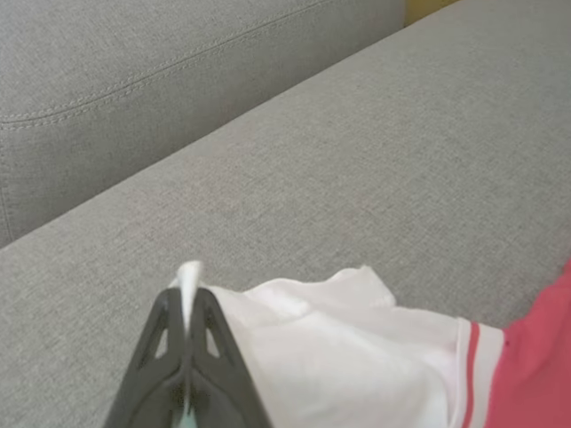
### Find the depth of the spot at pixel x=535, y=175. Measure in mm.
about 281 millimeters

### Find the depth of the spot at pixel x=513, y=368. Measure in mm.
about 183 millimeters

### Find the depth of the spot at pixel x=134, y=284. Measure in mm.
about 189 millimeters

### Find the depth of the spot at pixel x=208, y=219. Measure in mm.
about 223 millimeters

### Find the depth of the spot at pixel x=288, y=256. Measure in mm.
about 212 millimeters

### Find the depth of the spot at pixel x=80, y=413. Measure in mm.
about 145 millimeters

